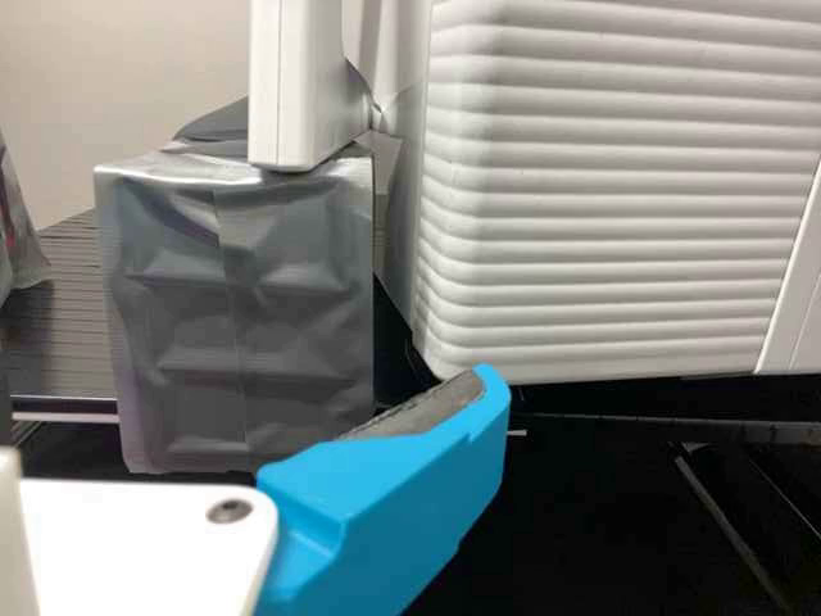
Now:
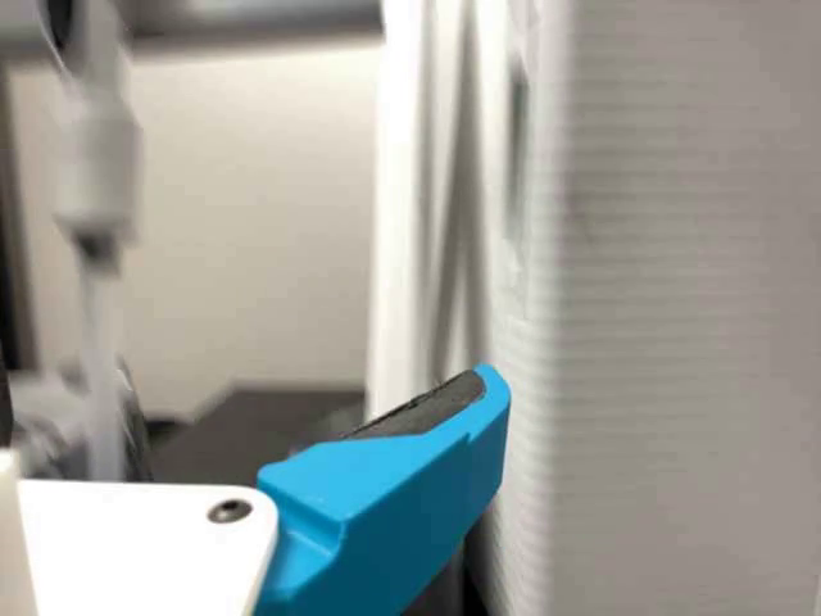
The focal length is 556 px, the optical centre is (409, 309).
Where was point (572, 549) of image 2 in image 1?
[496, 160]
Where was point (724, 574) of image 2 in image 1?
[671, 199]
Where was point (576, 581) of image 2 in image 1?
[497, 205]
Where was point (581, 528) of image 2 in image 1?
[510, 129]
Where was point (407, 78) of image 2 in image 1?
out of view
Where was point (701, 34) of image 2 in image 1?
out of view
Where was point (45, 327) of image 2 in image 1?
out of view
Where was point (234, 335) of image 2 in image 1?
[137, 125]
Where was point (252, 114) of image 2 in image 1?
out of view
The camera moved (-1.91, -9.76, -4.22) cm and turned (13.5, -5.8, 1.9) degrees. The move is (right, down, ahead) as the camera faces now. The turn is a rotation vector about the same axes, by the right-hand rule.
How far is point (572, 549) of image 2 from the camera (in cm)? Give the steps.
Same point in image 1: (496, 160)
Lens distortion: small
With the camera's turn undone = (496, 160) rotated by (-13.5, 5.8, -1.9) degrees = (548, 289)
Parallax in y = 289 - 549 = -260 px
Pixels from centre = 289 - 309 = -20 px
Depth = (focal length * move down - pixels from centre * move ahead) / parallax = (556 * (-9.76) - (-20) * (-4.22)) / (-260) = (-5426.56 - 84.4) / (-260) = -5510.96 / (-260) = 21.2 cm
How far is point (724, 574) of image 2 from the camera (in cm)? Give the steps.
Same point in image 1: (671, 199)
Lens distortion: small
With the camera's turn undone = (671, 199) rotated by (-13.5, 5.8, -1.9) degrees = (735, 319)
Parallax in y = 319 - 574 = -255 px
Pixels from centre = 319 - 309 = 10 px
Depth = (focal length * move down - pixels from centre * move ahead) / parallax = (556 * (-9.76) - 10 * (-4.22)) / (-255) = (-5426.56 - (-42.2)) / (-255) = -5384.36 / (-255) = 21.1 cm
